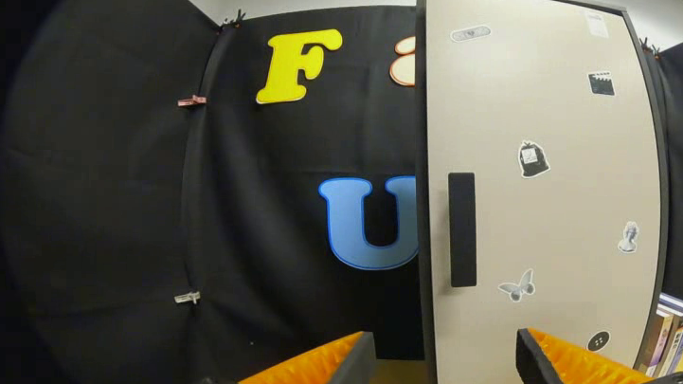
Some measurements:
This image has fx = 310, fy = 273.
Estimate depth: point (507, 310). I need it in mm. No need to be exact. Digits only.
336
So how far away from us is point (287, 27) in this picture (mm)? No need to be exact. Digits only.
987
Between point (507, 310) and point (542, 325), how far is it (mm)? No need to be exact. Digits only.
66
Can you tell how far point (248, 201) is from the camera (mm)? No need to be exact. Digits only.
948
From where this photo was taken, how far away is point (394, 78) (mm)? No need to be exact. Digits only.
896
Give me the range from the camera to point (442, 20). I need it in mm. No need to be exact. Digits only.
375
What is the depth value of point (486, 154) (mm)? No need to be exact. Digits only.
349
